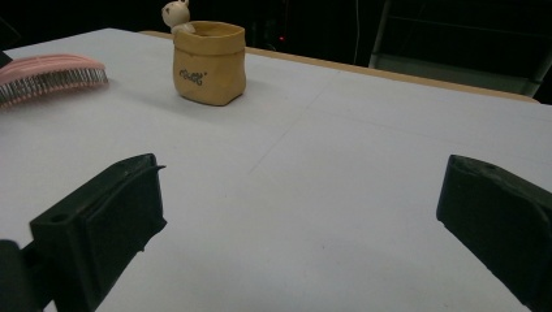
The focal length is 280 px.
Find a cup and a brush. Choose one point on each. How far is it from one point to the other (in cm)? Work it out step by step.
Cup: at (208, 61), depth ≈ 29.4 cm
Brush: at (44, 74), depth ≈ 32.1 cm
Offset across the image ≈ 19.5 cm
Depth offset = 32.1 − 29.4 = 2.7 cm
Straight-line distance = √(offset across the image² + depth offset²) = √(19.5² + 2.7²) = 19.7 cm
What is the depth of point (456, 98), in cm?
36.6
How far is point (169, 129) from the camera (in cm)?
27.9
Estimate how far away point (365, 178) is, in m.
0.228
